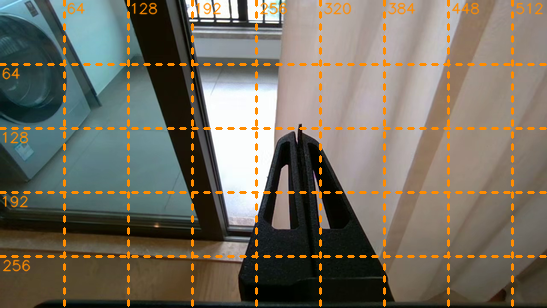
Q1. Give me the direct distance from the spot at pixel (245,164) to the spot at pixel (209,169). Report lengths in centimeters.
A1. 64.3 centimeters.

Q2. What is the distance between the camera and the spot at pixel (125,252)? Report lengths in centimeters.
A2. 116.2 centimeters.

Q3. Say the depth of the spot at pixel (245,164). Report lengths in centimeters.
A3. 154.2 centimeters.

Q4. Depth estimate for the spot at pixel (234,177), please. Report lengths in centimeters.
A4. 148.1 centimeters.

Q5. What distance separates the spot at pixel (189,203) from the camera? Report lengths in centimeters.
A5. 108.5 centimeters.

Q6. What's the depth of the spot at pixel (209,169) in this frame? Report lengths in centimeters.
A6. 90.1 centimeters.

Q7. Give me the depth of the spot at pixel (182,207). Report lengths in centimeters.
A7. 110.9 centimeters.

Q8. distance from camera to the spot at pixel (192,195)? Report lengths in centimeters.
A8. 97.9 centimeters.

